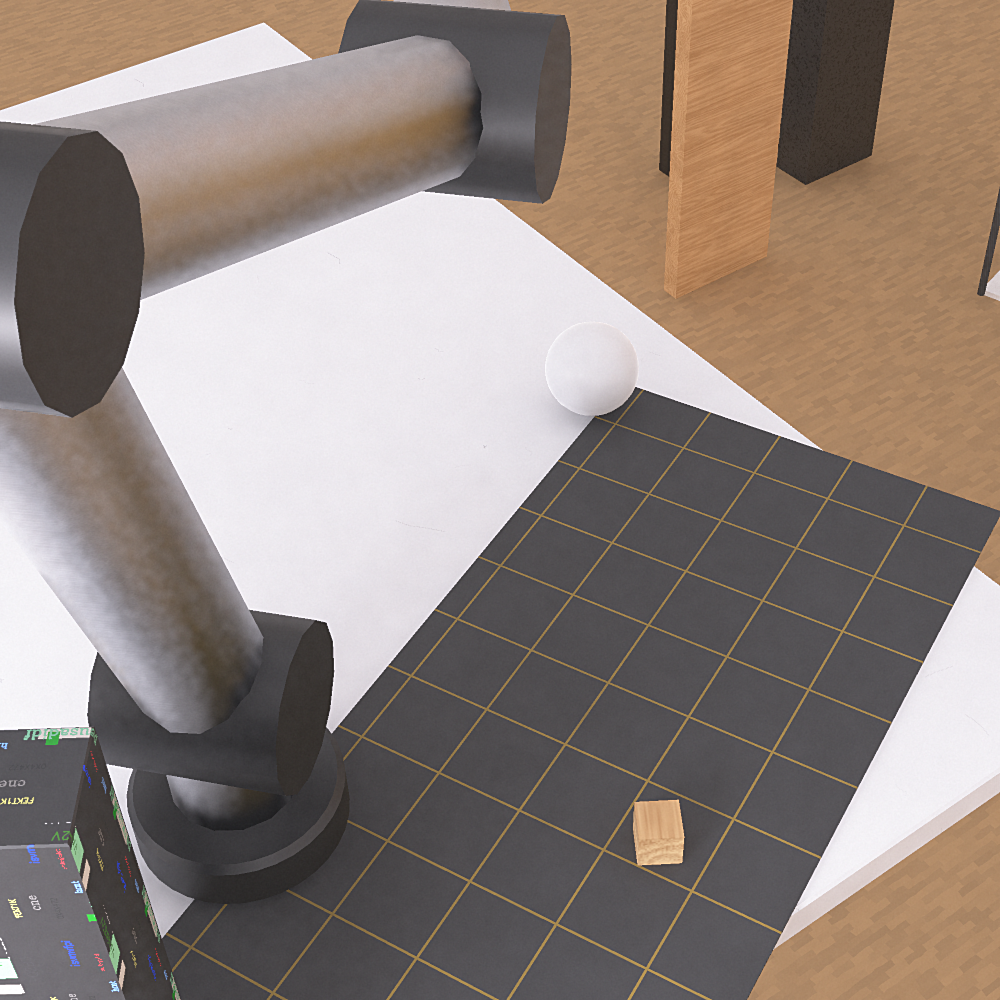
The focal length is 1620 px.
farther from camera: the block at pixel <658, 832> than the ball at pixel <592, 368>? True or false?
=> false
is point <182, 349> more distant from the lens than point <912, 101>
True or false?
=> false
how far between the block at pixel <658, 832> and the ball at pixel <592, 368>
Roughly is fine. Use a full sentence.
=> The straight-line distance between the block at pixel <658, 832> and the ball at pixel <592, 368> is 36 centimetres.
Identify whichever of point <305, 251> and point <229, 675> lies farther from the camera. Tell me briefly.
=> For point <305, 251> versus point <229, 675>, the deeper object is point <305, 251>.
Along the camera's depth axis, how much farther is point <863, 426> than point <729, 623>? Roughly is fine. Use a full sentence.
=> Compared with point <729, 623>, point <863, 426> is farther from the lens by 151 centimetres.
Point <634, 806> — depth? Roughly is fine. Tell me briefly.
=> The range from the camera to point <634, 806> is 89 centimetres.
